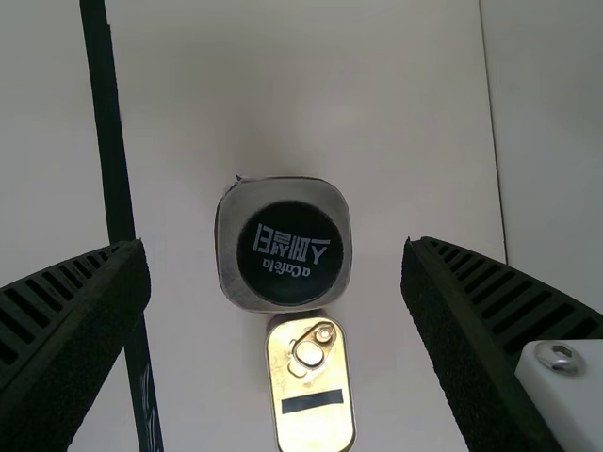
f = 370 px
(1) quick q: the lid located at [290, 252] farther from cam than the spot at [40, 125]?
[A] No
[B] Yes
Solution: A
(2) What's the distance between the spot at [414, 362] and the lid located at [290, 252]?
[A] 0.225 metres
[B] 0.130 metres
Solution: A
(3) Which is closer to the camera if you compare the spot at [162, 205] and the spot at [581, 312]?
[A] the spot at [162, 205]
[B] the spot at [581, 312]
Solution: B
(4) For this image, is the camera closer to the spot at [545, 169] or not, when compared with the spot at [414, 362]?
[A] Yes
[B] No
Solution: A
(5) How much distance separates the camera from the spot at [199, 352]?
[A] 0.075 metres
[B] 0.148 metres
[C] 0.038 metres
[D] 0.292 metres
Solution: D
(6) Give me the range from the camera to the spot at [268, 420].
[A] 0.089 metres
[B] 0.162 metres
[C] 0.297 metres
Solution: C
